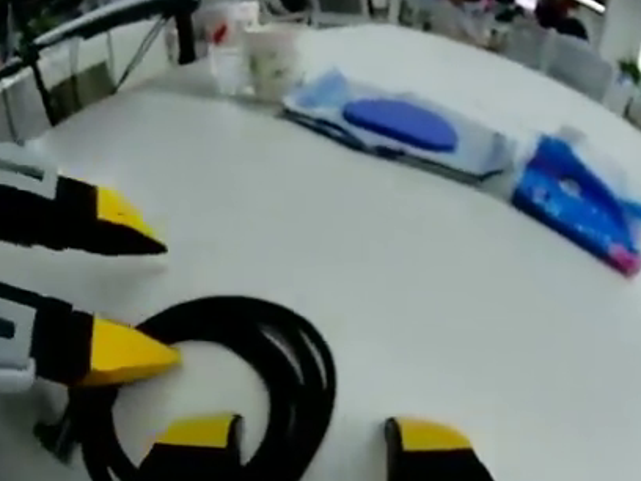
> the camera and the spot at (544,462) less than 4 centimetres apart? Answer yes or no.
No.
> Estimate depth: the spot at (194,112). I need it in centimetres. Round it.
33 centimetres.
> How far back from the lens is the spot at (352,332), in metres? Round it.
0.15 metres.
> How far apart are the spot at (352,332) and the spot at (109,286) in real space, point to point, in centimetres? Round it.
14 centimetres.
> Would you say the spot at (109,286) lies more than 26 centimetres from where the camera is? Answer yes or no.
No.
